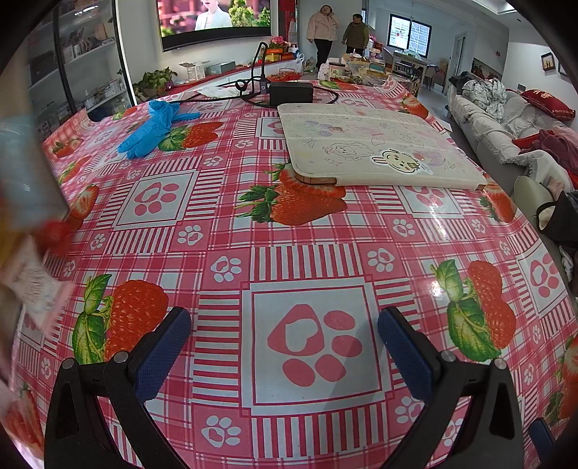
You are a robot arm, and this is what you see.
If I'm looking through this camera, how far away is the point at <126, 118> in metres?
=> 0.346 m
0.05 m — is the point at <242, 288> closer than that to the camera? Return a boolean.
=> False
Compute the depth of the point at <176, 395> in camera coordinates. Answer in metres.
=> 0.085 m
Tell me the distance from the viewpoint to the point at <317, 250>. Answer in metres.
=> 0.137 m
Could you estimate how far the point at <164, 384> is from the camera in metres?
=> 0.088 m
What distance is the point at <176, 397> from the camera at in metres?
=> 0.084 m
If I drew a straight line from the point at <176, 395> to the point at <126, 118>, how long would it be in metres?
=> 0.542 m
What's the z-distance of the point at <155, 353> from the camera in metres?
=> 0.069 m
